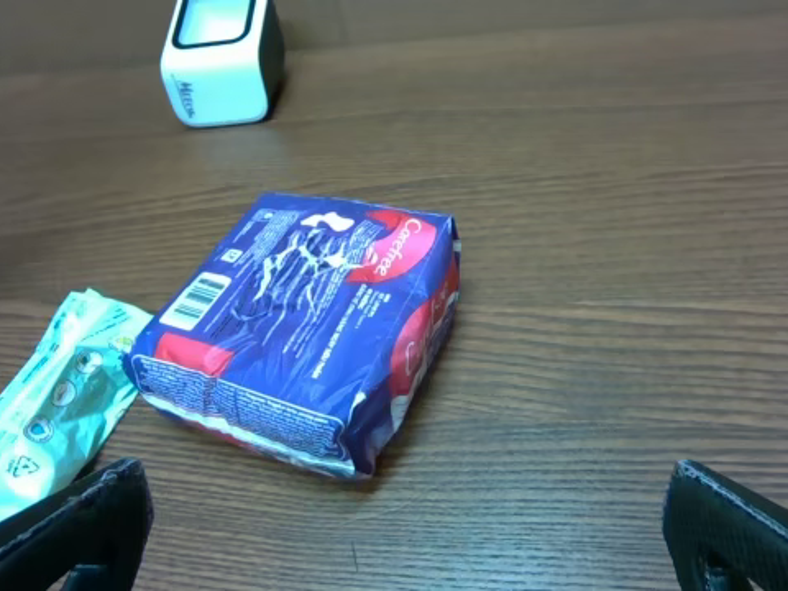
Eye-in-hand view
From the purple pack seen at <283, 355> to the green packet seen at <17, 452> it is 13.2 cm.
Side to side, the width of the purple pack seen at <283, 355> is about 11.9 cm.
